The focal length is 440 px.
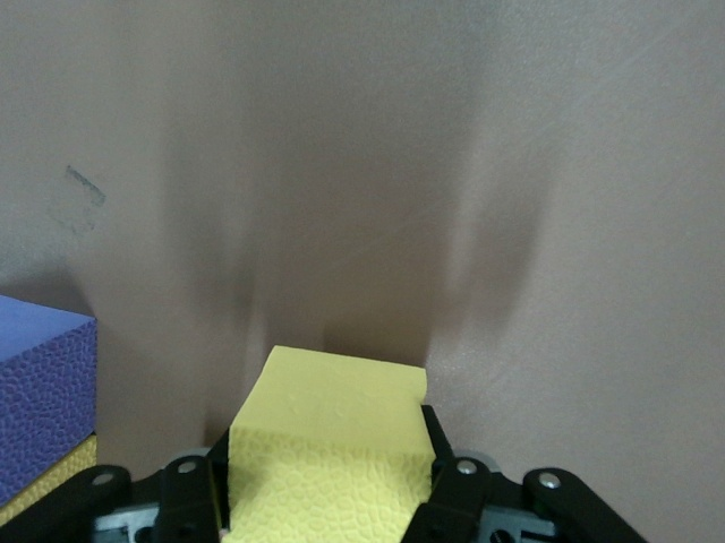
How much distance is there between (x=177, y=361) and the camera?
19.6cm

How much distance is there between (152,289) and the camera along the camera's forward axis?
7.42 inches

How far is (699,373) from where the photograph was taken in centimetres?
16.7

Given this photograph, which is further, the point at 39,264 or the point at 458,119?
the point at 39,264

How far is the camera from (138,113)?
171mm

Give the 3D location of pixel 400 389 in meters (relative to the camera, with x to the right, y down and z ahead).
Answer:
(0.012, 0.039, 0.152)

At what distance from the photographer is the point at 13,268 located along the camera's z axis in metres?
0.196

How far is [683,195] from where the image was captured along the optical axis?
0.152 m

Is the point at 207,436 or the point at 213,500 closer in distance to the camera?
the point at 213,500

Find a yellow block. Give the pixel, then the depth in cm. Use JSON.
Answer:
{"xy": [341, 396], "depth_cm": 14.3}

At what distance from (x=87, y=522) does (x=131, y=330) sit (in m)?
0.113

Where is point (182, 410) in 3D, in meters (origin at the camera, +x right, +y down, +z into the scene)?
(-0.085, 0.062, 0.202)

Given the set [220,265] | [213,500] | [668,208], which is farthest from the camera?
[220,265]

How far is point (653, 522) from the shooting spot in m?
0.184

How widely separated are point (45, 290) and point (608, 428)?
25.0cm

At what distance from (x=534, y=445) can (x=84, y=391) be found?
20.1cm

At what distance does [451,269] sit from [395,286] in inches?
0.89

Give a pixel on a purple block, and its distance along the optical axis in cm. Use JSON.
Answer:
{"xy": [40, 396], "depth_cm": 17.4}

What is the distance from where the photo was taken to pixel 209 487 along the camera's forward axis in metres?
0.104
